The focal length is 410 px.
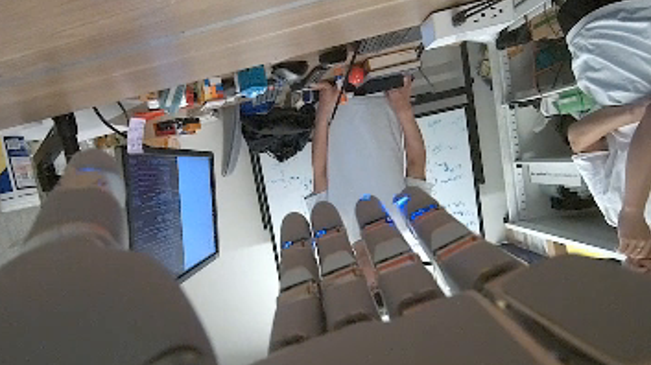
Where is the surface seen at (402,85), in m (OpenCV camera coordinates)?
(0.269, -0.318, 1.585)

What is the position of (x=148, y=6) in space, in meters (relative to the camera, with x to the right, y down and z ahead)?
(-0.205, -0.185, 0.463)

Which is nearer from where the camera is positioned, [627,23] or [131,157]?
[131,157]

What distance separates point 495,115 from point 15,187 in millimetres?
2353

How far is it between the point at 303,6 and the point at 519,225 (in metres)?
2.24

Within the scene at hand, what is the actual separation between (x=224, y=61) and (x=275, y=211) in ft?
5.70

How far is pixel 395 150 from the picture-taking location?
66.29 inches

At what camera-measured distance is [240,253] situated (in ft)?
8.67

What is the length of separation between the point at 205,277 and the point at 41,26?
7.815 ft

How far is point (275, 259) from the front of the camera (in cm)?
265.5

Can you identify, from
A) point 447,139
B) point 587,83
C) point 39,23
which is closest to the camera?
point 39,23

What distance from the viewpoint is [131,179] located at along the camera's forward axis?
0.92 metres

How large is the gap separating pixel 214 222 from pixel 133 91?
740 mm

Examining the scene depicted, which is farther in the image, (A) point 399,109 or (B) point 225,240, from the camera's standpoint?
(B) point 225,240

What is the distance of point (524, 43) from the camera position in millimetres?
2344

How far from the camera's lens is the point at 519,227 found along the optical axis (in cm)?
247.2

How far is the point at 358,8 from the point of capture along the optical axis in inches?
26.41

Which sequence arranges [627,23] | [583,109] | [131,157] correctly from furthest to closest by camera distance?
[583,109]
[627,23]
[131,157]

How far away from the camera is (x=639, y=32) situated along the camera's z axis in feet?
4.34

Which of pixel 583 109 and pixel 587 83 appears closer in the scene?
pixel 587 83

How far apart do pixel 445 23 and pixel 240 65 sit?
383 mm

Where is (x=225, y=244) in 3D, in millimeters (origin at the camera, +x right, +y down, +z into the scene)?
(-675, 383, 2641)

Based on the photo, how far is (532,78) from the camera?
7.994ft
